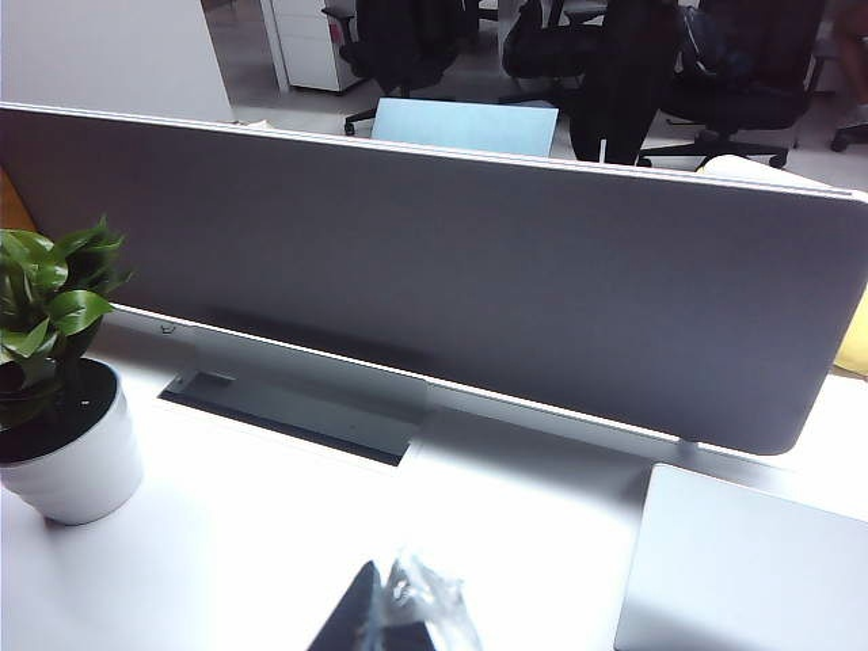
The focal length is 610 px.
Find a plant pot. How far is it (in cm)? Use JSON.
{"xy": [71, 461], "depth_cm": 63.5}
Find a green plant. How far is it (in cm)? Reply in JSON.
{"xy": [56, 284], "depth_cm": 56.7}
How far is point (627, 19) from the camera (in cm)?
145.5
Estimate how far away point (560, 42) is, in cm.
283.9
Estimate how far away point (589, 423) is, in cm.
78.5
